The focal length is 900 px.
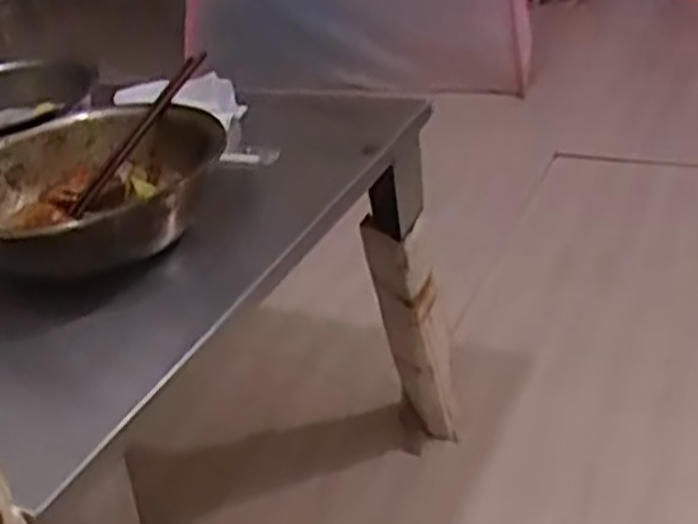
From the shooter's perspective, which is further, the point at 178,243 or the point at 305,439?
the point at 305,439

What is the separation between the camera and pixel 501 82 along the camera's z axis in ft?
6.48

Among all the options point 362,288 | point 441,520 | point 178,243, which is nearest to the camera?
point 178,243

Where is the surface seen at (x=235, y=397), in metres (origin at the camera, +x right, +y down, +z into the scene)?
(-0.162, 0.194, 1.292)

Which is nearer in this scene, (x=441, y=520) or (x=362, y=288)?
(x=441, y=520)

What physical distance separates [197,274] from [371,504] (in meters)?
0.42

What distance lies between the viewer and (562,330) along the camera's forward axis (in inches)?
46.90

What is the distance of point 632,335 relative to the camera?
3.959ft

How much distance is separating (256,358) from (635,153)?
2.448 feet

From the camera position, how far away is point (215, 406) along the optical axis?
129.0 cm

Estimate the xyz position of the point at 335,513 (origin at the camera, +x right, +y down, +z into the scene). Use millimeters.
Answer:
(-17, 295, 1065)

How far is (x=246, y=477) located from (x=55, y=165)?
0.53 metres

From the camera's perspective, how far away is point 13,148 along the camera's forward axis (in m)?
0.82

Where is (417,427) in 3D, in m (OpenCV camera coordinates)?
(0.088, 0.214, 1.172)

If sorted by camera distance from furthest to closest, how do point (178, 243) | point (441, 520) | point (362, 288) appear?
1. point (362, 288)
2. point (441, 520)
3. point (178, 243)

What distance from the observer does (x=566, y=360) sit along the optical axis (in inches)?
47.18

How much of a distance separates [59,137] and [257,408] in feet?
1.88

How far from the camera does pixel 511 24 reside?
1.87 meters

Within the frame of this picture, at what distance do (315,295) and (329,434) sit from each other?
20.7 cm

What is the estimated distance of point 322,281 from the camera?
4.166 ft

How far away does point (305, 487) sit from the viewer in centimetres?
106.8

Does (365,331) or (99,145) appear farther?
(365,331)

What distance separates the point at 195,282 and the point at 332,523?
0.40 metres
